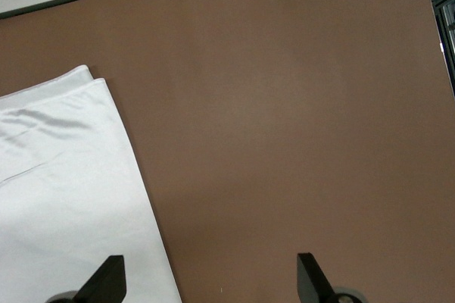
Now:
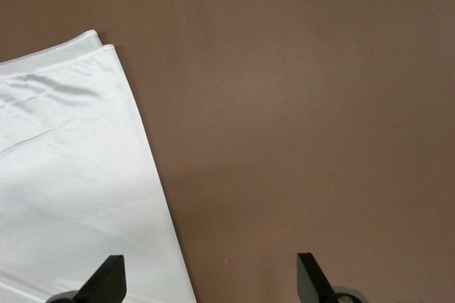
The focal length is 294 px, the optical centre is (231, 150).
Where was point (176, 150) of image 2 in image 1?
[167, 179]
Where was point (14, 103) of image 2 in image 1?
[5, 138]
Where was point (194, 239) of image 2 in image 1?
[189, 269]
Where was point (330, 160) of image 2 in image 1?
[321, 183]
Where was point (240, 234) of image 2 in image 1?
[235, 262]
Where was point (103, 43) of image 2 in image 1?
[94, 77]
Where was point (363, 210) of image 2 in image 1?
[358, 232]
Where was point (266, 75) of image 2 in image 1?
[254, 102]
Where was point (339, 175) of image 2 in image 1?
[331, 197]
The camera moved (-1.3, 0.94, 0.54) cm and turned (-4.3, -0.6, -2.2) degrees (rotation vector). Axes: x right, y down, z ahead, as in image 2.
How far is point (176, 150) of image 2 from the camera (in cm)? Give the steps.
Same point in image 1: (167, 179)
Lens distortion: small
Corrected for the turn = (167, 179) rotated by (4.3, 0.6, 2.2) degrees = (170, 154)
Disparity in x = 170 - 176 = -6 px, too small to triangulate
Estimated depth ≈ 65.0 cm
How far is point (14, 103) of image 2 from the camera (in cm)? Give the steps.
Same point in image 1: (5, 138)
Lens distortion: small
Corrected for the turn = (5, 138) rotated by (4.3, 0.6, 2.2) degrees = (9, 107)
Disparity in x = 9 - 14 = -5 px, too small to triangulate
Estimated depth ≈ 62.7 cm
